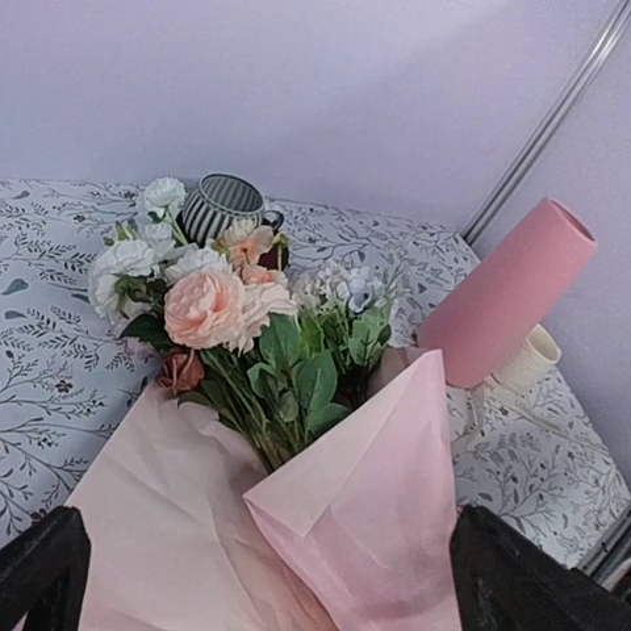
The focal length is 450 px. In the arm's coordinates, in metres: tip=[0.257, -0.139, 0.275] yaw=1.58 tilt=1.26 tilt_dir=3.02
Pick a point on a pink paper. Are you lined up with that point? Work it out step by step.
Pink paper: at (358, 513)
Going straight down, the gripper lands at: (130, 617)
Offset right in the image ~ 0.161 m
Offset up in the image ~ 0.093 m
Image right, in the arm's axes = (cos(yaw), sin(yaw)) = (cos(1.58), sin(1.58)) = (-0.009, 1.000)
Image up, in the arm's axes = (-sin(yaw), cos(yaw)) = (-1.000, -0.009)
Move = offset right * image right + offset up * image up = 0.161 * (-0.009, 1.000) + 0.093 * (-1.000, -0.009) = (-0.094, 0.160) m
New position = tip + move = (0.257, -0.139) + (-0.094, 0.160) = (0.163, 0.021) m
Length of the move = sqrt((-0.094)**2 + 0.160**2) = 0.186 m
Lined up (within 0.02 m)? 0.186 >= 0.02, so no
